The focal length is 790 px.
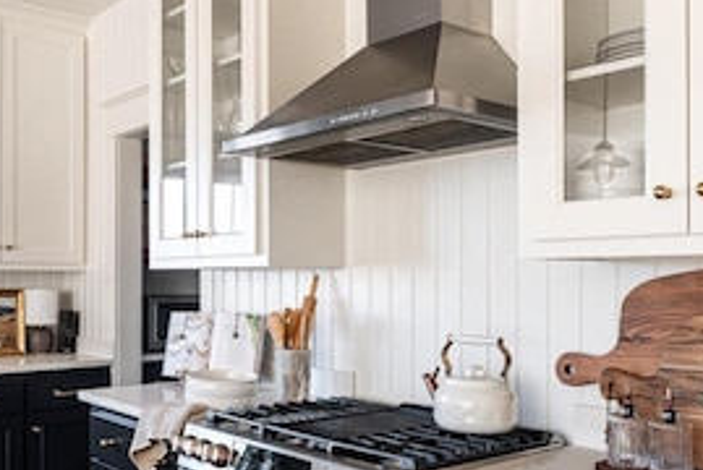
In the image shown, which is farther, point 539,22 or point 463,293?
point 463,293

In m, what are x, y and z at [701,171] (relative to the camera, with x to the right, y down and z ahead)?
(0.61, -0.11, 1.54)

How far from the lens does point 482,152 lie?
2.32 meters

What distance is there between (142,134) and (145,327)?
106cm

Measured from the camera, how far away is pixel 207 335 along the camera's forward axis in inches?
120

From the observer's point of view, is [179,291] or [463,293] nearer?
[463,293]

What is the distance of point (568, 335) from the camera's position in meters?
2.11

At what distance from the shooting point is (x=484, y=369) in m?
2.25

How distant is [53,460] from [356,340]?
1887 millimetres

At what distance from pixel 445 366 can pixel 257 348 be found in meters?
0.83

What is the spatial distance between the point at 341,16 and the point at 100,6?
1779mm

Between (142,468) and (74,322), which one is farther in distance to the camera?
(74,322)

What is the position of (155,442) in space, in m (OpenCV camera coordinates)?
(-0.58, 0.61, 2.23)

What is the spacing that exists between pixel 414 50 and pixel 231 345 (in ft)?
4.42

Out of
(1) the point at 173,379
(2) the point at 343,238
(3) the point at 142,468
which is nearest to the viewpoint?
(3) the point at 142,468

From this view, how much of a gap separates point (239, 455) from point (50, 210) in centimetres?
247

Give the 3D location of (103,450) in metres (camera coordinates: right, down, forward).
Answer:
(-0.85, 0.74, 2.57)

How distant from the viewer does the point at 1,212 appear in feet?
12.3

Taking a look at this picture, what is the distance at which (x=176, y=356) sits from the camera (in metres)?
3.13

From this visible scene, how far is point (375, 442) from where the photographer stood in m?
1.83

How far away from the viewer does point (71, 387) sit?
3.68 m

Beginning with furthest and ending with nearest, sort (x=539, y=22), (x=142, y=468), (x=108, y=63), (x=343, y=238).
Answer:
(x=108, y=63) → (x=343, y=238) → (x=142, y=468) → (x=539, y=22)

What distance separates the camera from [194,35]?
2705mm
